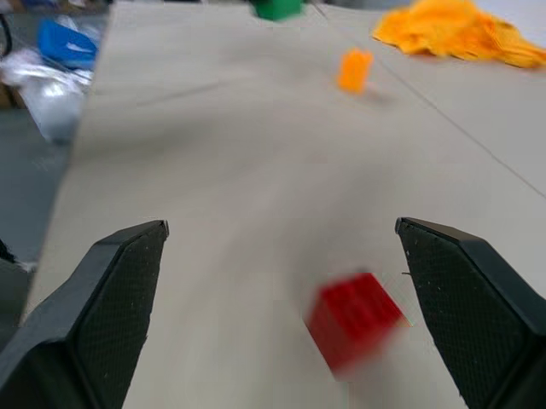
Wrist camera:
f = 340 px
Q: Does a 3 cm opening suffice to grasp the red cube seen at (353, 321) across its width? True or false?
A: false
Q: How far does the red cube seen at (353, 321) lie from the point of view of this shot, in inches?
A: about 6.1 in
